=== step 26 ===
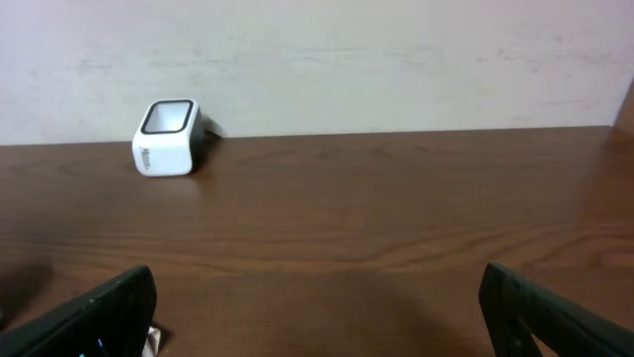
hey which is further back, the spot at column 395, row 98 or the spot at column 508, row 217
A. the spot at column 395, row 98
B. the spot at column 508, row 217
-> A
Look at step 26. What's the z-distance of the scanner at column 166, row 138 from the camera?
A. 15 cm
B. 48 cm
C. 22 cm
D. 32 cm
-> B
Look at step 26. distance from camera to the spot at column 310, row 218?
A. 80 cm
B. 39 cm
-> B
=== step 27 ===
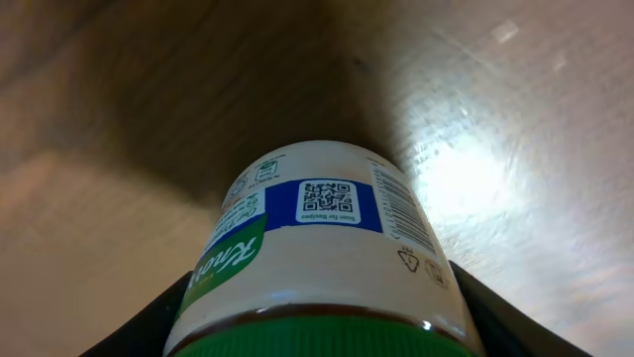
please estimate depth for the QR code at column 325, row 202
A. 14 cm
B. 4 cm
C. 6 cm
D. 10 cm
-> C
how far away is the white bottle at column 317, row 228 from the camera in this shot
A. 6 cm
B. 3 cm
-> A
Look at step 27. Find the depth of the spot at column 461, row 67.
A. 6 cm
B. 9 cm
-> B
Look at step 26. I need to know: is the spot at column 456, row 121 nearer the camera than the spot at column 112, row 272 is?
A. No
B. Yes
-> A
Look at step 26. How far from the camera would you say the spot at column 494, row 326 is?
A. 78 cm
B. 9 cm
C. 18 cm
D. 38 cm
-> B
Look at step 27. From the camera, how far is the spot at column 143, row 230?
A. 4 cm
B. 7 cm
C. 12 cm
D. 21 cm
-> C
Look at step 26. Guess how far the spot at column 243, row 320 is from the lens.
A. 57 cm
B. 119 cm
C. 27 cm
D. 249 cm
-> C
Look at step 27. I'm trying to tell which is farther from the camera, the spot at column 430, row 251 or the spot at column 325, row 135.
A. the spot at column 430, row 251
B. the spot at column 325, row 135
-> B
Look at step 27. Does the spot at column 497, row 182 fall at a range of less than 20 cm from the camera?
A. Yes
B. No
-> A
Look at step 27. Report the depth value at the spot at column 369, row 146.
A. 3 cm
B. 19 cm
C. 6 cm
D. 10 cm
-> D
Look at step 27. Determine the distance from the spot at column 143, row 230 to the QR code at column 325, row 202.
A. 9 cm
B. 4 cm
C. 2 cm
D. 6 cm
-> A
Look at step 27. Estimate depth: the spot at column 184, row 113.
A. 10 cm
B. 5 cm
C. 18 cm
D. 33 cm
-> A
